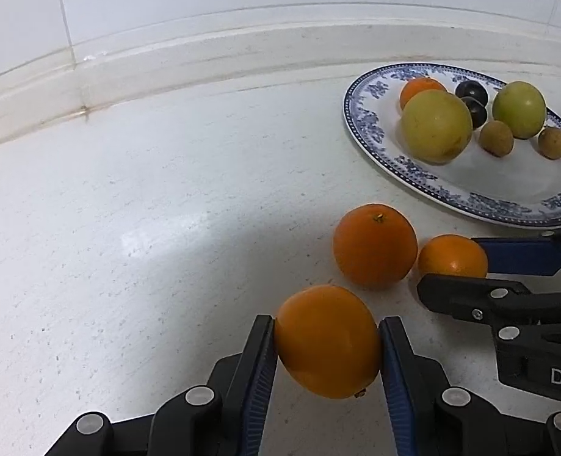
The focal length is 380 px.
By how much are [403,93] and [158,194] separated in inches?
7.46

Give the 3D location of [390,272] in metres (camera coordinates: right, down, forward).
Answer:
(0.049, 0.020, 0.162)

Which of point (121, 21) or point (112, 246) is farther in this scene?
point (121, 21)

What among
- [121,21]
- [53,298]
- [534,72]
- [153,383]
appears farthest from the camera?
[534,72]

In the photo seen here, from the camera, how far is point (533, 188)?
21.8cm

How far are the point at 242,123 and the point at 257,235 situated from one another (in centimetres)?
11.2

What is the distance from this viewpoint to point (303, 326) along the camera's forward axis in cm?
10.2

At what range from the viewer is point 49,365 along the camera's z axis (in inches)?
5.90

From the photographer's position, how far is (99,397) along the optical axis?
14.1cm

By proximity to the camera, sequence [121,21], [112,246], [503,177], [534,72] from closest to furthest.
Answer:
[112,246], [503,177], [121,21], [534,72]

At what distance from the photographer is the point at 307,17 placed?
1.025 ft

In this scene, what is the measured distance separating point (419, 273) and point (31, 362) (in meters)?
0.201

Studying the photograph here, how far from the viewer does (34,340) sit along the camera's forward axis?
0.158m

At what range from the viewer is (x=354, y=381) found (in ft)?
0.325

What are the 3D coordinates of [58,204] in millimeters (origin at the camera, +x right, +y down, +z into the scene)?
(-153, -16, 223)

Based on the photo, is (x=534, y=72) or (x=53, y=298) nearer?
(x=53, y=298)

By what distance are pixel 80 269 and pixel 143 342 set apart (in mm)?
63

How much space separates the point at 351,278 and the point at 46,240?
0.606 feet

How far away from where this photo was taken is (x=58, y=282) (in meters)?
0.182

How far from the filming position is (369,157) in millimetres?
245

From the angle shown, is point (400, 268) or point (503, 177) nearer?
point (400, 268)

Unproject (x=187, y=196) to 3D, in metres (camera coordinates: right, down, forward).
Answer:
(-0.057, -0.019, 0.223)

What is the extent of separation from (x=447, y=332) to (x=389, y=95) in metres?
0.206
